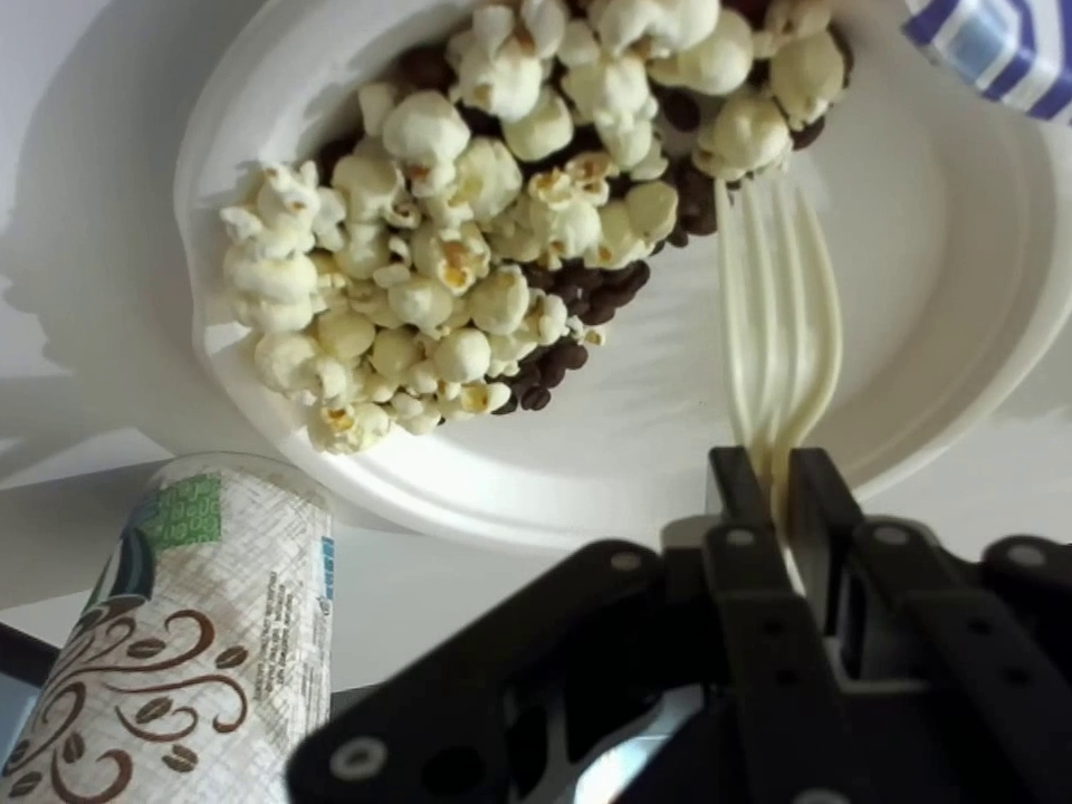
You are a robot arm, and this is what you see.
Physically, the cream plastic fork seen at x=781, y=324 is about 59 mm in length.
Width-wise, the cream plastic fork seen at x=781, y=324 comes in at 24 mm.
Of the pair the popcorn seen at x=431, y=292 and the white plate seen at x=575, y=474, the one farther out is the white plate.
When the cream plastic fork seen at x=781, y=324 and the paper cup seen at x=161, y=658 are compared by distance to the camera, the closer is the cream plastic fork.
